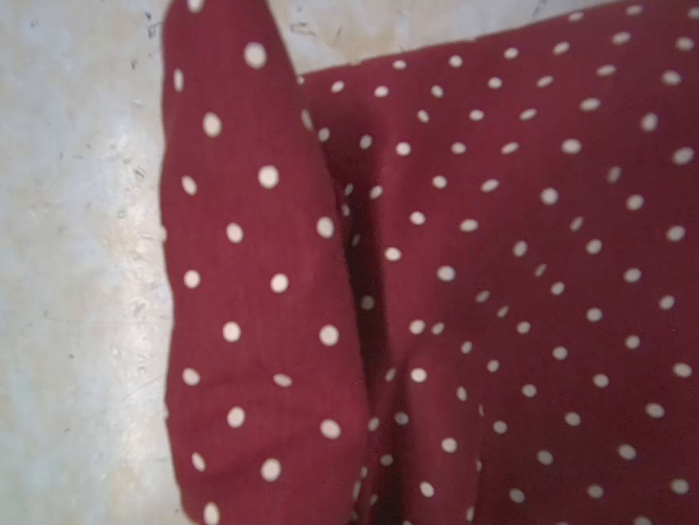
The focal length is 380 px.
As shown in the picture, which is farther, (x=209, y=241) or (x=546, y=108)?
(x=546, y=108)

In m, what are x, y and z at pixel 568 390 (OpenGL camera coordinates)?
(0.057, -0.032, -0.114)

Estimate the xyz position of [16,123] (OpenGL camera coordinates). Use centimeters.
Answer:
(-11.4, 4.5, -11.6)

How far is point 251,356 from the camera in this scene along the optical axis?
6.8 centimetres

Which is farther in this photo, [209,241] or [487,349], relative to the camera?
[487,349]

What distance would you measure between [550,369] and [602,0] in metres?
0.11

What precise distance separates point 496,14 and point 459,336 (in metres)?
0.10

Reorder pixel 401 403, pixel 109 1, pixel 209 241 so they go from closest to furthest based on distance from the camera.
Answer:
pixel 209 241 → pixel 401 403 → pixel 109 1

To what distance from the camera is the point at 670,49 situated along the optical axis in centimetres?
12.0

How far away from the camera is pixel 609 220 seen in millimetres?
119

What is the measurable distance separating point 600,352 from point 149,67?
15.7 cm

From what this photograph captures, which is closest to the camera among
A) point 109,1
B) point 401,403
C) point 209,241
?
point 209,241

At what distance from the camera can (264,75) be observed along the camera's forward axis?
67mm

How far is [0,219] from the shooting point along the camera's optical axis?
4.39 inches

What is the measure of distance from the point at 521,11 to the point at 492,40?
0.97 inches

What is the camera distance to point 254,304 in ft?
0.22

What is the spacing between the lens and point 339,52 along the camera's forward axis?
0.13m

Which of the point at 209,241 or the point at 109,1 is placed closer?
the point at 209,241

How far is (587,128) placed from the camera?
0.385 ft

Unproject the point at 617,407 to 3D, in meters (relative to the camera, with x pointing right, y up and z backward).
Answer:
(0.069, -0.036, -0.114)

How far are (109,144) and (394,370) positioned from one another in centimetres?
11.2

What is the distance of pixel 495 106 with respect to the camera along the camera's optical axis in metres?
0.12

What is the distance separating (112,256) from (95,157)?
0.105ft
